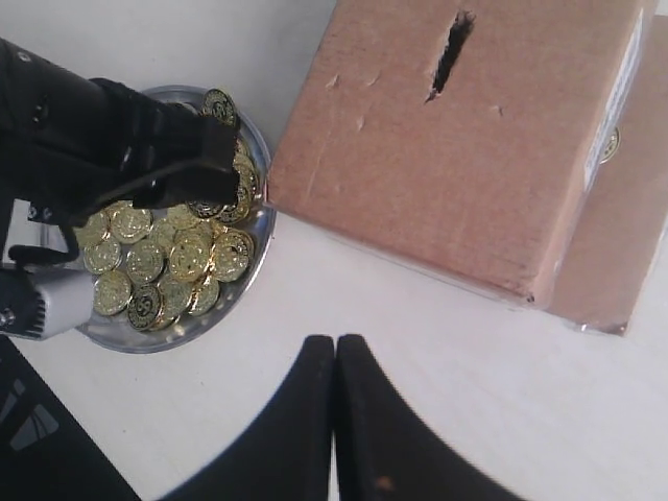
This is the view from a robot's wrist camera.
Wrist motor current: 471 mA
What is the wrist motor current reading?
The wrist motor current is 471 mA.
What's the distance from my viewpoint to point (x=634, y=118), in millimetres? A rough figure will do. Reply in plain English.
Point (x=634, y=118) appears at a camera distance of 308 millimeters.
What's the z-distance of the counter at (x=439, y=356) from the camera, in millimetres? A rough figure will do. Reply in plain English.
The camera sees the counter at (x=439, y=356) at a depth of 317 millimeters.
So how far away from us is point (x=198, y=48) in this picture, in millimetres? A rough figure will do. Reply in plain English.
Relative to the camera, point (x=198, y=48) sits at a depth of 432 millimeters.
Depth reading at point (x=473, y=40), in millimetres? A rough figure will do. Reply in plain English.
Point (x=473, y=40) sits 237 millimeters from the camera.
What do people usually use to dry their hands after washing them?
A towel
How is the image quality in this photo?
The photo is evenly lit and fairly clear, though a bit soft and grainy.
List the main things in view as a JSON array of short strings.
["gold-coloured coins", "round metal tray", "brown box with a slot", "white surface", "black robot gripper"]
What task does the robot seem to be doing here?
Putting coins through a slot in a box
